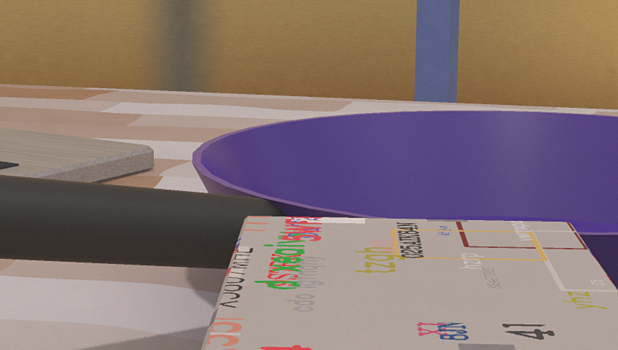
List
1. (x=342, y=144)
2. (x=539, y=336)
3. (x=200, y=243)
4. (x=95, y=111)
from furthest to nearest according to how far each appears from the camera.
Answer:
1. (x=95, y=111)
2. (x=342, y=144)
3. (x=200, y=243)
4. (x=539, y=336)

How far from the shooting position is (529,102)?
3.493 metres

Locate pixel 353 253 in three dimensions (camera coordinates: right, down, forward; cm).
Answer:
(0.8, 1.4, 25.0)

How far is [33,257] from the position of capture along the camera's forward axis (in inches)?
14.85

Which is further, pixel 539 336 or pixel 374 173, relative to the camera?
pixel 374 173

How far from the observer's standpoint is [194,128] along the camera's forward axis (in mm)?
854

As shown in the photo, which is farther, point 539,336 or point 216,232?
point 216,232

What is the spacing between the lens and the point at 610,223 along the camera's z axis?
59.1cm

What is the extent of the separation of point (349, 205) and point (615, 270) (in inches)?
7.92

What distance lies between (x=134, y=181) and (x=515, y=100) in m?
2.860

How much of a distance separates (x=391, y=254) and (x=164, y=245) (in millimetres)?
157

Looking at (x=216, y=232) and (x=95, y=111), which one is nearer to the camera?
(x=216, y=232)

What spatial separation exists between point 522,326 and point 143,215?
19.9 cm

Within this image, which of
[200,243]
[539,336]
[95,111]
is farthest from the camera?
[95,111]

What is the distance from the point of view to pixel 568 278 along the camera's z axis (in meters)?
0.235

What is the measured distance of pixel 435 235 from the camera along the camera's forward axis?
264 millimetres

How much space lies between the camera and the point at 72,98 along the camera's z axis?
0.981 metres

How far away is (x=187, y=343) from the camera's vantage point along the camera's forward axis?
0.436 meters

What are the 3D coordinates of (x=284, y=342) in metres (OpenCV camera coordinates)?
(-0.003, 0.023, 0.199)

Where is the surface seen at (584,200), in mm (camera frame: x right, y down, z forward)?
(115, 11, 599)

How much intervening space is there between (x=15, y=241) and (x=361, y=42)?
9.803 feet

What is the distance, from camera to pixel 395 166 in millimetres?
601

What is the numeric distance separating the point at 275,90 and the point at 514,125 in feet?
8.801
